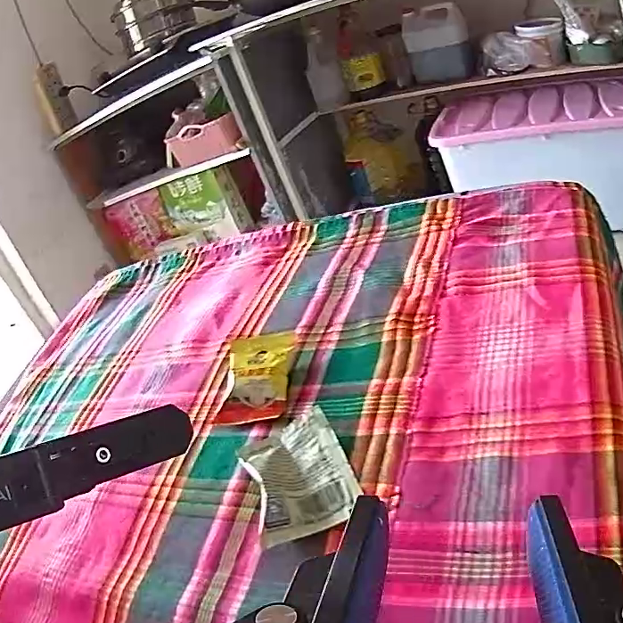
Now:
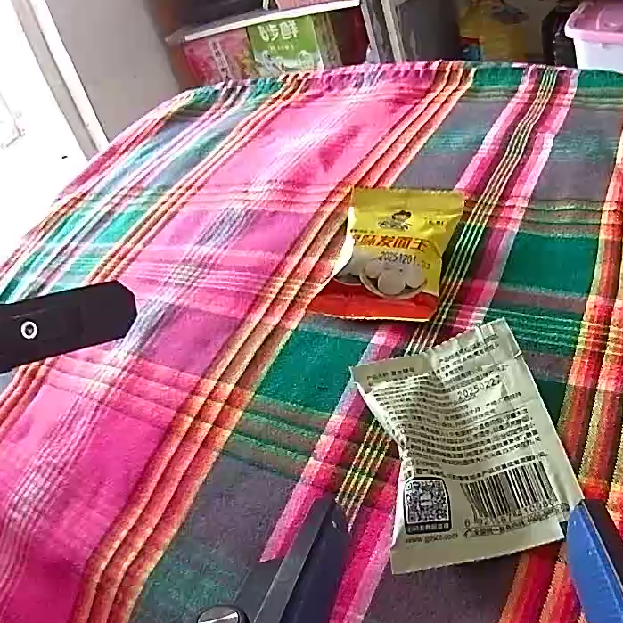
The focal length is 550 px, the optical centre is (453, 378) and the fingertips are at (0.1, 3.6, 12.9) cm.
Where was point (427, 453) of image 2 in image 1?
[277, 488]
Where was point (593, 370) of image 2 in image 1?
[370, 424]
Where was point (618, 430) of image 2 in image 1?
[383, 454]
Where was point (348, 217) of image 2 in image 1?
[230, 360]
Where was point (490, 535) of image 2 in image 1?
[312, 523]
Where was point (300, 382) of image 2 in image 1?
[212, 466]
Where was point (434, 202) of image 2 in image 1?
[280, 340]
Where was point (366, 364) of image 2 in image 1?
[246, 448]
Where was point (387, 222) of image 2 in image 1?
[252, 360]
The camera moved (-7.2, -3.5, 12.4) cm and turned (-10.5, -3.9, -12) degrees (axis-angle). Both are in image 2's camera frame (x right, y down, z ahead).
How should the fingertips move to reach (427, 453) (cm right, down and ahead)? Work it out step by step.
Same point in image 1: (277, 488)
Lens distortion: too large to triangulate
Depth ≈ 16.5 cm
Right of the camera = (x − centre x) × depth / focal length = (427 − 453) × 16.5 / 550 = -0.8 cm
Down from the camera = (y − centre y) × depth / focal length = (453 − 378) × 16.5 / 550 = 2.2 cm
From the fingertips = (right, down, depth) − fingertips = (-0.8, 2.2, 16.5) − (0.1, 3.6, 12.9) = (-0.9, -1.4, 3.6) cm
Would the fingertips close on that exact spot? no
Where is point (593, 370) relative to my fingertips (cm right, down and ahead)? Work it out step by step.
Same point in image 1: (370, 424)
Lens distortion: small
Without the rotation = (370, 424) rotated by (10.5, 3.9, 12) degrees = (410, 309)
Disparity in x = 410 − 593 = -183 px
Pixels from centre = 410 − 453 = -43 px
Depth = (focal length × move right − pixels from centre × move ahead) / disparity = (550 × (-7.2) − (-43) × 12.4) / (-183) = (-3960 − (-533.2)) / (-183) = -3426.8 / (-183) = 18.7 cm
Right of the camera = (x − centre x) × depth / focal length = (593 − 453) × 18.7 / 550 = 4.8 cm
Down from the camera = (y − centre y) × depth / focal length = (370 − 378) × 18.7 / 550 = -0.3 cm
From the fingertips = (right, down, depth) − fingertips = (4.8, -0.3, 18.7) − (0.1, 3.6, 12.9) = (4.7, -3.9, 5.8) cm
Would the fingertips close on that exact spot? no
